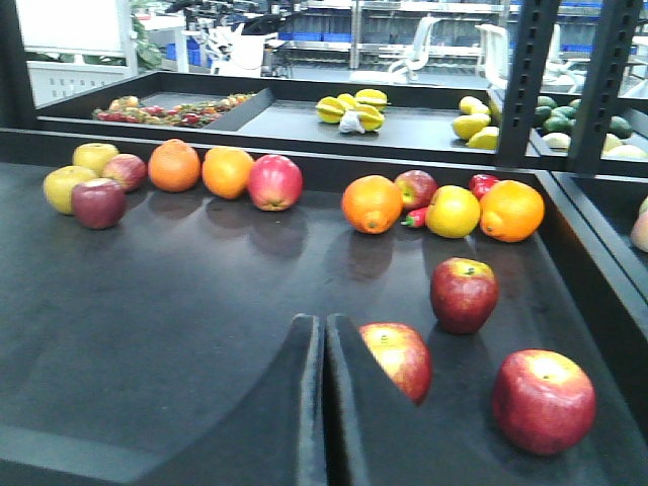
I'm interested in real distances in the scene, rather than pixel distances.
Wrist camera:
Operator: Point x=136, y=412 is how far from point x=326, y=101? Answer in a sentence.
Robot: In the real scene, point x=326, y=101 and point x=136, y=412 are separated by 116.2 cm, point to point.
Operator: Would point x=403, y=190 be farther from the viewpoint than point x=314, y=277? Reply YES or NO.
Robot: YES
Operator: I need to know which of point x=52, y=402 and point x=492, y=104 is farther from the camera. Answer in a sentence.
Robot: Out of point x=52, y=402 and point x=492, y=104, the one further from the camera is point x=492, y=104.
Operator: Depth of point x=326, y=101 from the viewer? Answer in a sentence.
Robot: The estimated depth of point x=326, y=101 from the camera is 146.7 cm.
Operator: Next: point x=375, y=190 or point x=136, y=412, which is closer to the camera? Answer in a sentence.
Robot: When point x=375, y=190 and point x=136, y=412 are compared by distance to the camera, the closer is point x=136, y=412.
Operator: Please compute the straight-line distance between point x=375, y=190 and point x=403, y=190. Answer in a sentence.
Robot: The direct distance between point x=375, y=190 and point x=403, y=190 works out to 10.1 cm.
